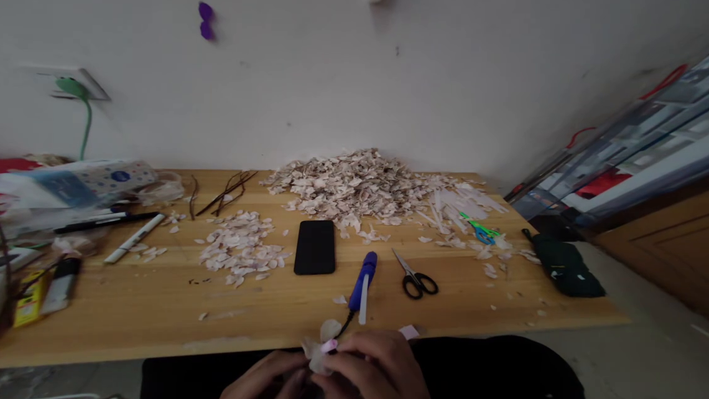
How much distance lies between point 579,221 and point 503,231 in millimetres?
1524

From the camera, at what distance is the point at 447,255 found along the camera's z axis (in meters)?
0.428

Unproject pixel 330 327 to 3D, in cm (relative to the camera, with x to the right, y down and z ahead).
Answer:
(-2.7, 18.5, 20.6)

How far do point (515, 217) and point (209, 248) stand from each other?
76.8cm

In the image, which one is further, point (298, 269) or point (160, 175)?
point (160, 175)

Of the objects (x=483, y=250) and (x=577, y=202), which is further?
(x=577, y=202)

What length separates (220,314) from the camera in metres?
0.305

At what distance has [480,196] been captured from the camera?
0.618m

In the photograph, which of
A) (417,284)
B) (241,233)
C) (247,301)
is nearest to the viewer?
(247,301)

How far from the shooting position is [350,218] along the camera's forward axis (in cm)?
48.2

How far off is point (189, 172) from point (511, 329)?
3.035 feet

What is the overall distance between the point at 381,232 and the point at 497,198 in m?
0.425

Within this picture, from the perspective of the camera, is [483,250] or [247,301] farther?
[483,250]

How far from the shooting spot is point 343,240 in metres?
0.444

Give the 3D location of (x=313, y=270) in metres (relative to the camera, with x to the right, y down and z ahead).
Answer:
(-0.080, 0.180, 0.368)

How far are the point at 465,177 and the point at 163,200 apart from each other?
0.907 metres

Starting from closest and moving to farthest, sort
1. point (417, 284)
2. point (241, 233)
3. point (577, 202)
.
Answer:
point (417, 284)
point (241, 233)
point (577, 202)

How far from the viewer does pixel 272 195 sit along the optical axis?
55.3cm

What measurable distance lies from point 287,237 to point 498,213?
1.882 feet

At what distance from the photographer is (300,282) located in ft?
1.176

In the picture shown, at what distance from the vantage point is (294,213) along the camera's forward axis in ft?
1.664

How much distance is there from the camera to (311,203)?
51.5 cm

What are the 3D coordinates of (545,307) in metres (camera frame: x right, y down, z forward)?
(0.350, 0.263, 0.355)
